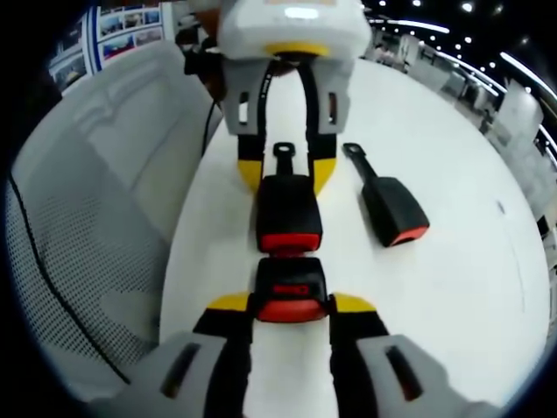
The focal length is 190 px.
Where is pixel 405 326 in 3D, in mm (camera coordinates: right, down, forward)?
(109, 102, 108)

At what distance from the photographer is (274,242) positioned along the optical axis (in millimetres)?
136

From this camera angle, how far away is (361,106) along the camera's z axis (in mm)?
342

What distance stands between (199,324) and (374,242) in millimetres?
158

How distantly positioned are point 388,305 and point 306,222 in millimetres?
104

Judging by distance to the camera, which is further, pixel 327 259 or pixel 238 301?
pixel 327 259

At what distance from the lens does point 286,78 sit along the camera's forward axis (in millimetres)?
454

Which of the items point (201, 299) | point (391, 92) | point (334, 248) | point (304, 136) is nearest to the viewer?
point (201, 299)

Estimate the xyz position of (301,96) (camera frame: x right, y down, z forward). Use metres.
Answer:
(0.049, -0.249, 0.355)

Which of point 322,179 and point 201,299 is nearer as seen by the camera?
point 201,299

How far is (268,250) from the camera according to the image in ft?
0.470

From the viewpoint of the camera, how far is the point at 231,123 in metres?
0.128

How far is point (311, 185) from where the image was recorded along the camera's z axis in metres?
0.165

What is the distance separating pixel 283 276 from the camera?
0.119 meters

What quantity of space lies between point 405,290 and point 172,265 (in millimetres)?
216

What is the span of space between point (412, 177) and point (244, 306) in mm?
261

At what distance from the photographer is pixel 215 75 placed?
0.359 feet

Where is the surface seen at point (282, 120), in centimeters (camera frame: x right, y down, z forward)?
(0.6, -14.7, 28.3)

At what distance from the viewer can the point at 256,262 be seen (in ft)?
0.491

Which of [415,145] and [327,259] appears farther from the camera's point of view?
[415,145]

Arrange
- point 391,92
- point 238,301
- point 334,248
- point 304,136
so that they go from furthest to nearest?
point 391,92
point 304,136
point 334,248
point 238,301

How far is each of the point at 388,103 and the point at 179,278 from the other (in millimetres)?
575

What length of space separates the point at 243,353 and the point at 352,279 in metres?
0.110
